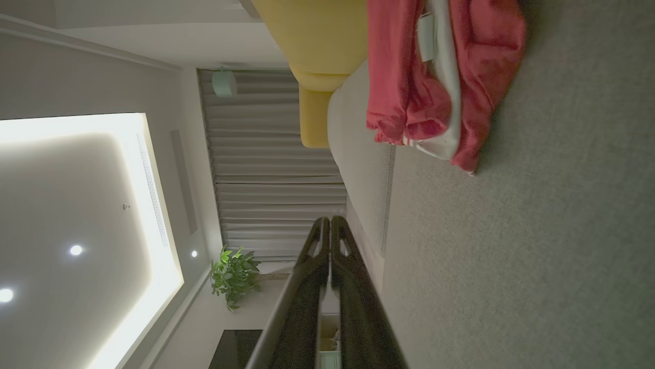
Looking at this photo, what's the depth of the potted plant @ (235, 277), in metres? Leave out the unit.

3.3

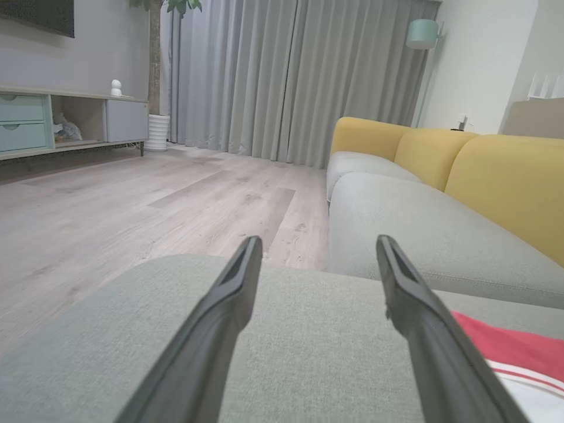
Looking at this photo, what's the depth of the yellow sofa @ (559, 194), in metres? Leave out the unit.

0.7

